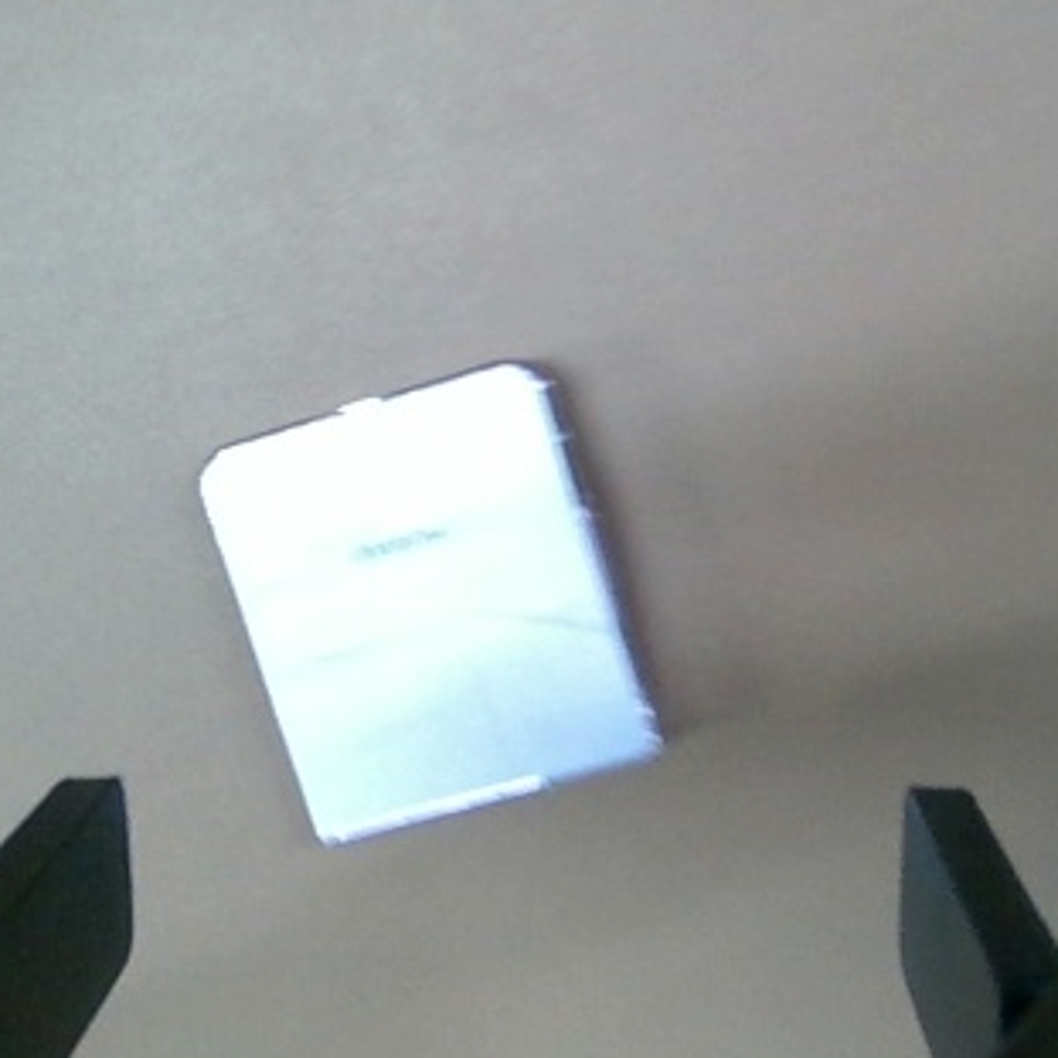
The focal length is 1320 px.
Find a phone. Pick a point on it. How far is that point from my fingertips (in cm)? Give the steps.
Where the fingertips would meet: pixel (527, 821), depth ≈ 16.4 cm
Phone: pixel (433, 597), depth ≈ 28.2 cm
Ahead = object depth - fingertip depth = 28.2 - 16.4 = 11.8 cm
Right of the fingertips ≈ -2.8 cm
Down from the fingertips ≈ -0.5 cm
Distance = √(ahead² + right² + down²) = √(11.8² + (-2.8)² + (-0.5)²) = 12.1 cm
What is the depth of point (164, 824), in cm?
29.2
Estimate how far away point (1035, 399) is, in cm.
27.8
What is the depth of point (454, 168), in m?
0.283
